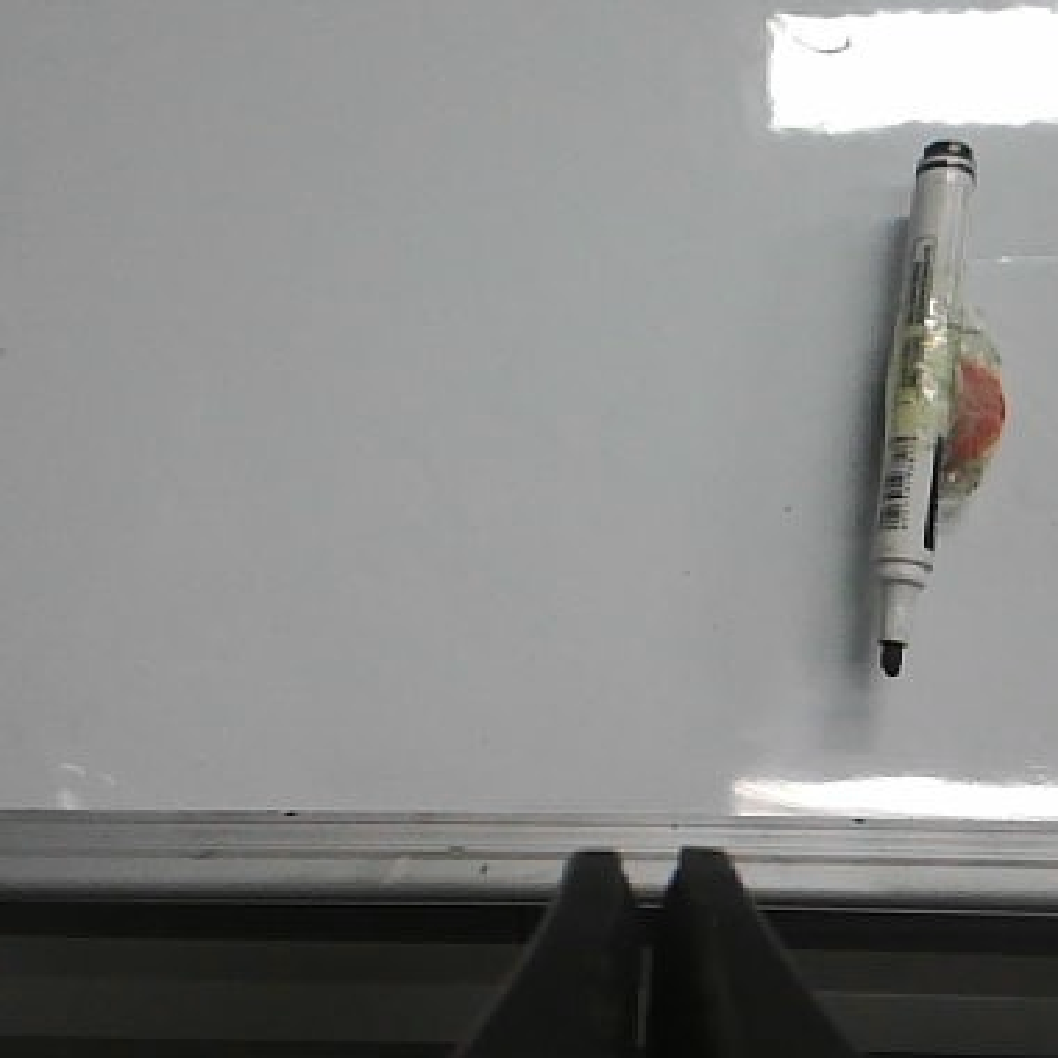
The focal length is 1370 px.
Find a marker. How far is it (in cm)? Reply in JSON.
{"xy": [928, 324], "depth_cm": 33.0}
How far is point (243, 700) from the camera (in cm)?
33.5
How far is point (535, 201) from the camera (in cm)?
36.6
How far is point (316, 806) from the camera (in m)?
0.329
